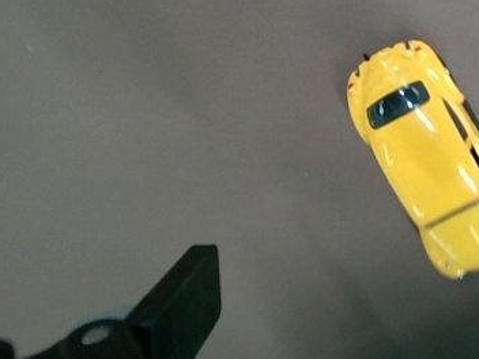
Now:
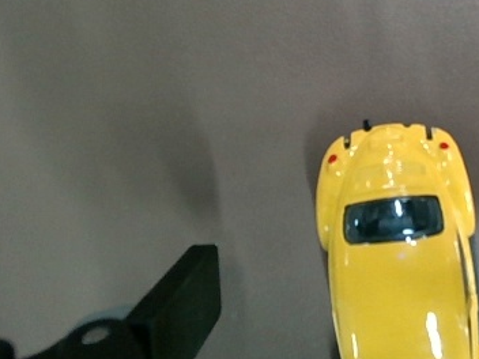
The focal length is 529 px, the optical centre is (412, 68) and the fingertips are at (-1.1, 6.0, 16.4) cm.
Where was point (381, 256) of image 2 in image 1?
[399, 128]
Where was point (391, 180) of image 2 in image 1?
[388, 81]
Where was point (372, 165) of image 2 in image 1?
[375, 78]
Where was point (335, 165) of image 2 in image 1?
[353, 88]
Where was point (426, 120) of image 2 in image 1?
[404, 37]
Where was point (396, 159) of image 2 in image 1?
[389, 68]
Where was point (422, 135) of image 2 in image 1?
[403, 48]
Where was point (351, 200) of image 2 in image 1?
[368, 104]
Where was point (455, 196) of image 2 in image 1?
[434, 76]
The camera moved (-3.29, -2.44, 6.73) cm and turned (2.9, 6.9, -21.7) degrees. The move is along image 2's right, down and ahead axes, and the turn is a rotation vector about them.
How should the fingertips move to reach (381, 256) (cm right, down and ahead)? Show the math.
Same point in image 1: (399, 128)
Lens distortion: small
Corrected for the turn = (399, 128) rotated by (-2.9, -6.9, 21.7) degrees = (309, 134)
Disparity in y = 134 - 256 = -122 px
Pixels from centre = 134 - 68 = 66 px
Depth = (focal length × move down - pixels from centre × move ahead) / disparity = (529 × (-2.44) - 66 × 6.73) / (-122) = (-1290.76 - 444.18) / (-122) = -1734.94 / (-122) = 14.2 cm
Right of the camera = (x - centre x) × depth / focal length = (381 - 412) × 14.2 / 529 = -0.8 cm
Down from the camera = (y - centre y) × depth / focal length = (256 - 68) × 14.2 / 529 = 5.0 cm
Offset = (right, down, depth) - fingertips = (-0.8, 5.0, 14.2) - (-1.1, 6.0, 16.4) = (0.3, -1.0, -2.2) cm
Would closing now pinch that exact spot? maybe
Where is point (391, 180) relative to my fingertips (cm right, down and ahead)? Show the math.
Same point in image 1: (388, 81)
Lens distortion: small
Corrected for the turn = (388, 81) rotated by (-2.9, -6.9, 21.7) degrees = (317, 86)
Disparity in y = 86 - 180 = -94 px
Pixels from centre = 86 - 68 = 18 px
Depth = (focal length × move down - pixels from centre × move ahead) / disparity = (529 × (-2.44) - 18 × 6.73) / (-94) = (-1290.76 - 121.14) / (-94) = -1411.9 / (-94) = 15.0 cm
Right of the camera = (x - centre x) × depth / focal length = (391 - 412) × 15.0 / 529 = -0.6 cm
Down from the camera = (y - centre y) × depth / focal length = (180 - 68) × 15.0 / 529 = 3.2 cm
Offset = (right, down, depth) - fingertips = (-0.6, 3.2, 15.0) - (-1.1, 6.0, 16.4) = (0.5, -2.8, -1.4) cm
Would closing now pinch that exact spot? no
